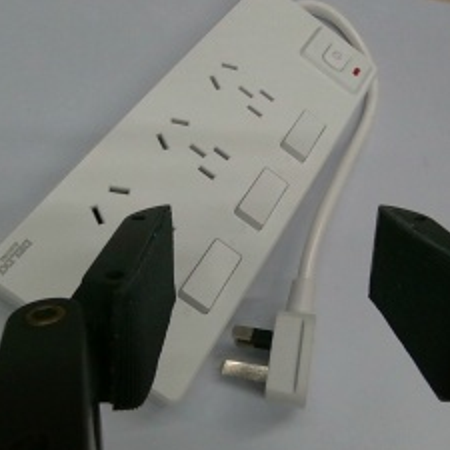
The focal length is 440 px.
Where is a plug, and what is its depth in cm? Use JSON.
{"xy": [289, 341], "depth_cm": 16.8}
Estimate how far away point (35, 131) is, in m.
0.195
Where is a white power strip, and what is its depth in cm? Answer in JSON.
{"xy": [219, 149], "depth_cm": 19.6}
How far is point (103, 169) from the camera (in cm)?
17.5
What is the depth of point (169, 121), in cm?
19.2
